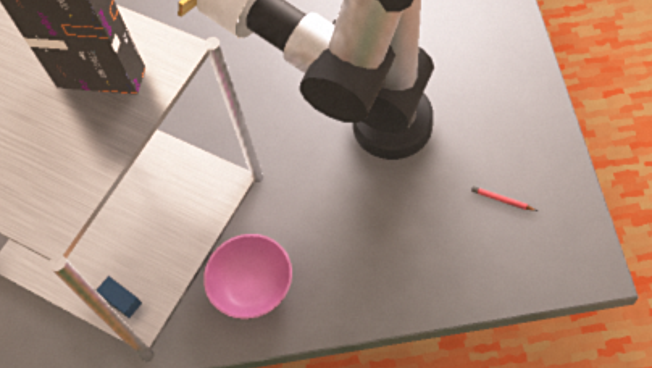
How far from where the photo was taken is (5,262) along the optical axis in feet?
3.678

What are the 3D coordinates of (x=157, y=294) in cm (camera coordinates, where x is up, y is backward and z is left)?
(-13.8, -108.3, 21.2)

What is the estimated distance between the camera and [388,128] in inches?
42.76

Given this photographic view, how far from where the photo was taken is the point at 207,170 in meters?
1.156

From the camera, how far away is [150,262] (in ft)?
3.620

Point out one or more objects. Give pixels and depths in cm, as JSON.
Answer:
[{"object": "bowl", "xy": [247, 276], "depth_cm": 108.9}, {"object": "box", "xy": [68, 18], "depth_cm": 75.4}, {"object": "block", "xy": [118, 297], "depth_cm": 106.1}]

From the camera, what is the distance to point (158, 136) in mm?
1187

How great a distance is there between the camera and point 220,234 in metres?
1.115

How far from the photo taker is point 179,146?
117.7cm

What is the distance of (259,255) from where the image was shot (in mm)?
1095

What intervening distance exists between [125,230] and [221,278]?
0.151 m

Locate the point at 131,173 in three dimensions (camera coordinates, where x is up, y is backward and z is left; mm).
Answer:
(15, -1164, 265)
